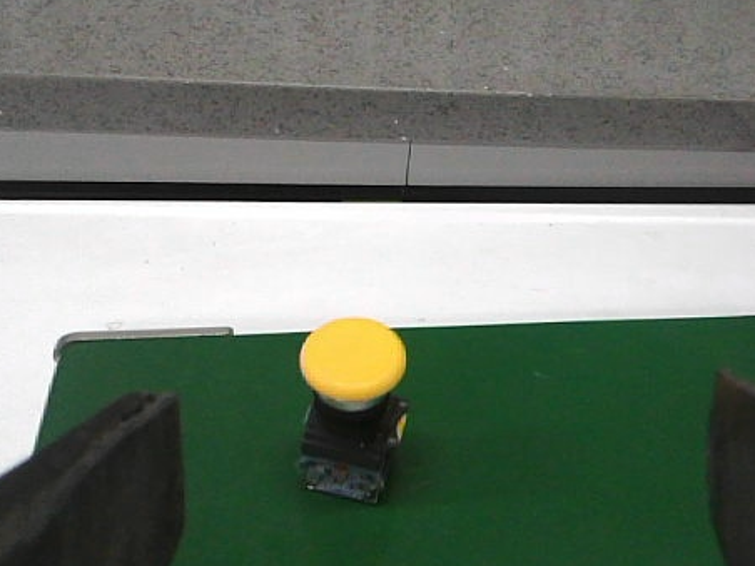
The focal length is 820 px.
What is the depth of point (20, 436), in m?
0.420
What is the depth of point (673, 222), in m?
0.603
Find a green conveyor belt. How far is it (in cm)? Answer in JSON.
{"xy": [548, 490], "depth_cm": 34.7}
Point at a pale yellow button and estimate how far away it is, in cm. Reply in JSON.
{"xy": [351, 356], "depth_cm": 29.0}
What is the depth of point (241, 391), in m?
0.370
